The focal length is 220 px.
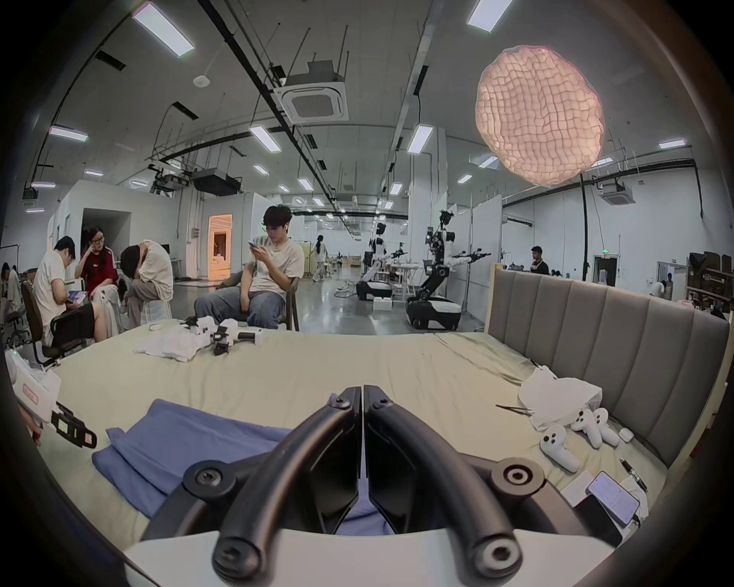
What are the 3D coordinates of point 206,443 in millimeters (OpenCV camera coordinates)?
(-332, 307, 295)

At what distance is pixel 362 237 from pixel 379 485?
761.0 centimetres

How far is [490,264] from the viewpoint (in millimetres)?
2591

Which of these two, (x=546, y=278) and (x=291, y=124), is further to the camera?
(x=291, y=124)

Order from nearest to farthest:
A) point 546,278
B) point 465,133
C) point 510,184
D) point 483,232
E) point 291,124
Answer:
point 546,278
point 483,232
point 291,124
point 465,133
point 510,184

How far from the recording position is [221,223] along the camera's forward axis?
6.19 metres

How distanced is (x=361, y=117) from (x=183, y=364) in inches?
269.07

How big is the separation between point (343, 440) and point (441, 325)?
2.75 m

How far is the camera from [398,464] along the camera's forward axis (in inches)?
2.49

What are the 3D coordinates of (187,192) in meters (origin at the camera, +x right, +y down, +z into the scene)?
(-6.168, -3.494, 5.195)

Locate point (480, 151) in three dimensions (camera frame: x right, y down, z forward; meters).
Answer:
(3.808, -4.826, 5.661)

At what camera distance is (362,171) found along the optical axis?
728.4cm

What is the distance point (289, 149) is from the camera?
5618mm

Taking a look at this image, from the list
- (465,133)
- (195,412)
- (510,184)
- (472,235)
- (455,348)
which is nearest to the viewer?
(195,412)

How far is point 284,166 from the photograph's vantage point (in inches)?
253.95

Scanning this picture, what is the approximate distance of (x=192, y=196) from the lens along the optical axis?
5340mm

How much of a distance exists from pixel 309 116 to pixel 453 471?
165.14 inches

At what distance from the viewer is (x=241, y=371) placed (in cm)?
60.5

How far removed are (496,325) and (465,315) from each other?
2.52 metres

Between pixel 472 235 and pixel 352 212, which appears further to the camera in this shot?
pixel 352 212

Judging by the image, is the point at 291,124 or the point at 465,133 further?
the point at 465,133

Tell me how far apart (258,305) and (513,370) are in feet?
4.29

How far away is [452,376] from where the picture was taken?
66.0cm
